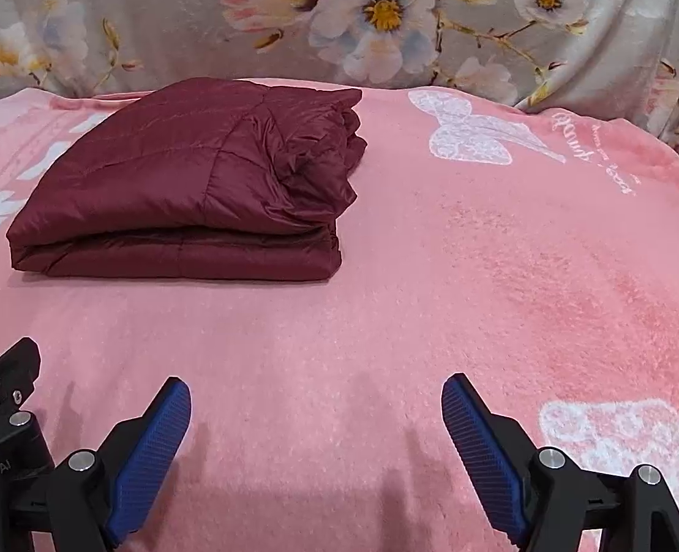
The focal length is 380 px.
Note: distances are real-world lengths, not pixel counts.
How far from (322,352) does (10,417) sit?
0.477ft

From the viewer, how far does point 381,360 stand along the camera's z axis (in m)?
0.186

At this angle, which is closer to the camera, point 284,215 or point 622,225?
point 284,215

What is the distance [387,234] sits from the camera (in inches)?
11.00

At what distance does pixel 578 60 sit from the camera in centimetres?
52.0

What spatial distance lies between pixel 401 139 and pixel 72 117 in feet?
1.896

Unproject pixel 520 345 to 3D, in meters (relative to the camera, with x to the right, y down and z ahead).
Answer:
(0.102, 0.038, 0.194)

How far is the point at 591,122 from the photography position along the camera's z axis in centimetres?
56.5

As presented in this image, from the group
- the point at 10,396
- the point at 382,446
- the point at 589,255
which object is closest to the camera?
the point at 10,396

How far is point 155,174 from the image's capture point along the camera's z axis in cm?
20.5

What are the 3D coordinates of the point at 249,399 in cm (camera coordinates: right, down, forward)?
(-4.1, 5.6, 16.4)

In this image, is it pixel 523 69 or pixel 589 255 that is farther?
pixel 523 69

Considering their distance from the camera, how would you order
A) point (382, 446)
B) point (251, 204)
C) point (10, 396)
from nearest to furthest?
point (10, 396) < point (382, 446) < point (251, 204)

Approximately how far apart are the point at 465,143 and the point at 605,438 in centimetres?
40.3

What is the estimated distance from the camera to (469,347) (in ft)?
0.635

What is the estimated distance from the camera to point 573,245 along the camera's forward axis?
11.16 inches

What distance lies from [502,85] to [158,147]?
640mm

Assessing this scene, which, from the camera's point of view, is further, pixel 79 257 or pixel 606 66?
pixel 606 66

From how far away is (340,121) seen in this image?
27.0 cm

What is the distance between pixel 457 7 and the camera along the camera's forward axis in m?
0.501

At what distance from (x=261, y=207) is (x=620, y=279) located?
0.279 m

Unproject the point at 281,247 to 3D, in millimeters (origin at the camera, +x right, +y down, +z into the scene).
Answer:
(-34, -17, 223)

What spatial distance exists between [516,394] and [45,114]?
79.8cm
